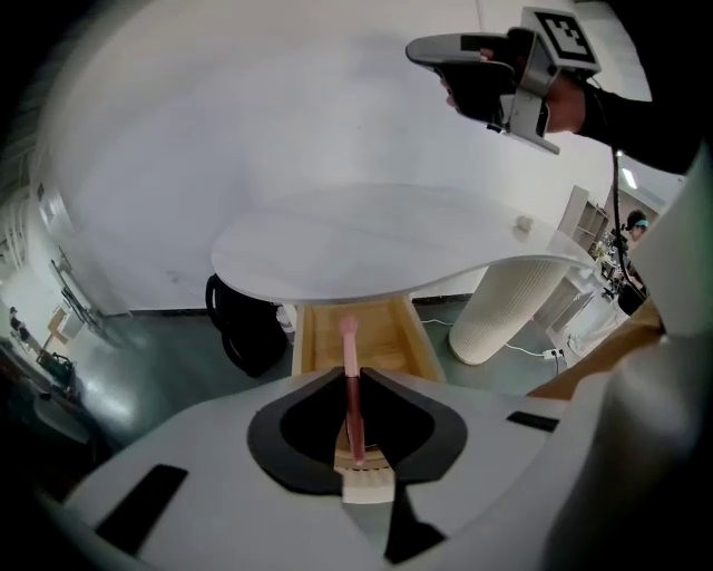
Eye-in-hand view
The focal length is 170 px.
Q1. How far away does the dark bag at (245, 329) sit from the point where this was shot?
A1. 74.7 centimetres

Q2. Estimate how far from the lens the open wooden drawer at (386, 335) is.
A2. 37.0 centimetres

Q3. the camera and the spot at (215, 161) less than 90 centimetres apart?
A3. Yes

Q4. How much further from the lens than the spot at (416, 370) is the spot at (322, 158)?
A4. 25.8 centimetres

